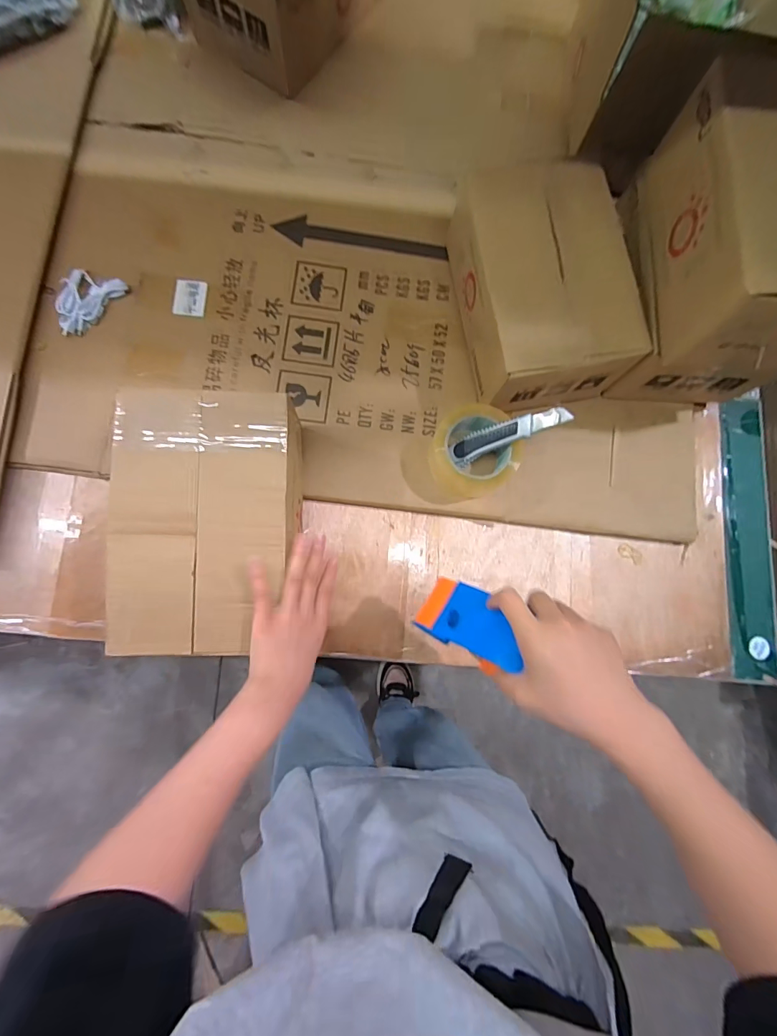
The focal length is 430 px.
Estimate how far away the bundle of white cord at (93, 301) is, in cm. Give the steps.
Opposite edges: (56, 293), (129, 293)
Physical span parallel to the image plane ≈ 9.4 cm
Span in pixels = 129 - 56 = 73 px
Distance from the camera = focal length * physical span / span in pixels = 430 * 9.4 / 73 = 55.4 cm
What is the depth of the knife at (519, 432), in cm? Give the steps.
Opposite edges: (450, 458), (566, 409)
Physical span parallel to the image plane ≈ 15.1 cm
Span in pixels = sqrt((566 - 450)^2 + (458 - 409)^2) = 126 px
Distance from the camera = focal length * physical span / span in pixels = 430 * 15.1 / 126 = 51.5 cm
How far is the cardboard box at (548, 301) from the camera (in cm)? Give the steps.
Opposite edges: (514, 167), (573, 401)
Physical span parallel to the image plane ≈ 30.7 cm
Span in pixels = sqrt((573 - 514)^2 + (401 - 167)^2) = 241 px
Distance from the camera = focal length * physical span / span in pixels = 430 * 30.7 / 241 = 54.8 cm
